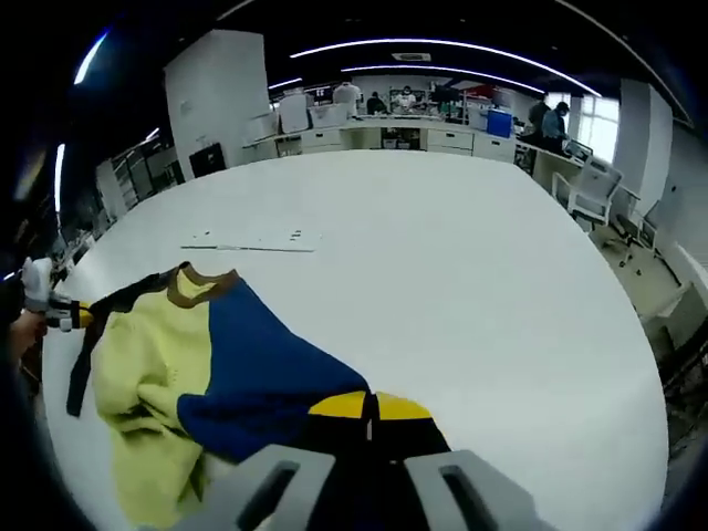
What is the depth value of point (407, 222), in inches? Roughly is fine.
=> 12 in.
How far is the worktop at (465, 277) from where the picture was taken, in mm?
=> 224 mm.
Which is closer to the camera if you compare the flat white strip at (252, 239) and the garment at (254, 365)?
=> The garment.
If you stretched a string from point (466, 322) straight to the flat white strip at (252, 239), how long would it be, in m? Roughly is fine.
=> 0.30 m.
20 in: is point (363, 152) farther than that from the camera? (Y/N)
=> Y.
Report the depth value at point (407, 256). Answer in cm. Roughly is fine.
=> 25 cm.
